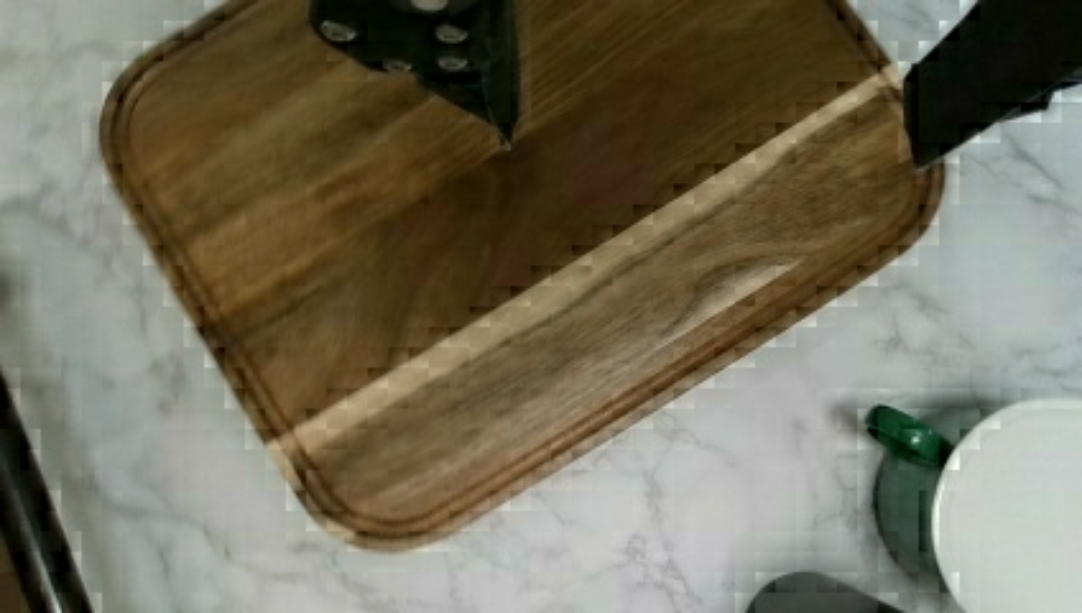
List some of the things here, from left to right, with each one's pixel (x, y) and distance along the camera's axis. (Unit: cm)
- wooden cutting board: [422, 320], 41.9 cm
- green mug: [917, 453], 36.6 cm
- white round lid: [1006, 522], 34.3 cm

